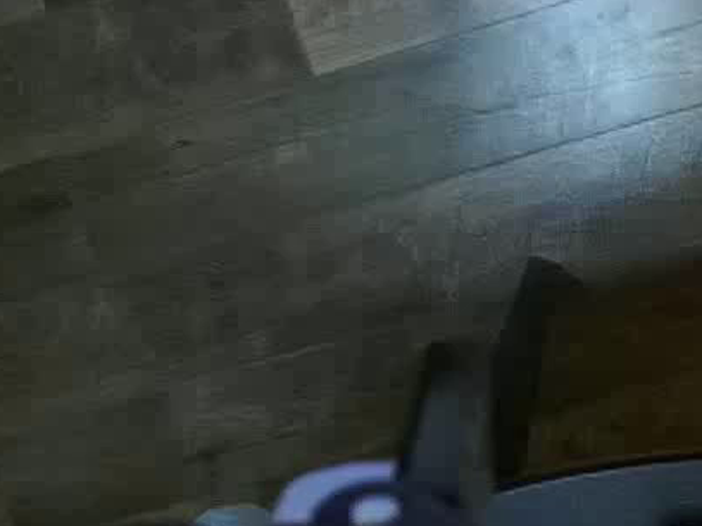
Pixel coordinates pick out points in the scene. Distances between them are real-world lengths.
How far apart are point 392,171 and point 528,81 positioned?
0.179m

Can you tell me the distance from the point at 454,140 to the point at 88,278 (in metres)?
0.453

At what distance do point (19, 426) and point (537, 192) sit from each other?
67.7 cm

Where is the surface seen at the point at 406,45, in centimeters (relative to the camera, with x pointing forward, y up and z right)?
(134.6, 22.8, 6.0)

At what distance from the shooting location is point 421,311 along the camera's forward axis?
141.6cm

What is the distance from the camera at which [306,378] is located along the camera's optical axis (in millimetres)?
1472

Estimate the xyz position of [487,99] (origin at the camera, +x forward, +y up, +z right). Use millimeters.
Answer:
(1339, 174, 145)

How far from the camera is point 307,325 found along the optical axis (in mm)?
1459

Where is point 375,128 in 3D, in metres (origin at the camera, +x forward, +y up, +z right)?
(1.380, 0.144, 0.029)

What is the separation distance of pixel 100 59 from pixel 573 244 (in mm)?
543

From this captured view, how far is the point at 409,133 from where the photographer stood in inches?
53.98

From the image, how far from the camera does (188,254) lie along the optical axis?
1.478 m

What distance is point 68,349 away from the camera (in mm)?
1545

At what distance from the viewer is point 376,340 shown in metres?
1.439

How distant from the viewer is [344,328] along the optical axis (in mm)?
1447

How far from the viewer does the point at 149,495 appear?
155.9 centimetres
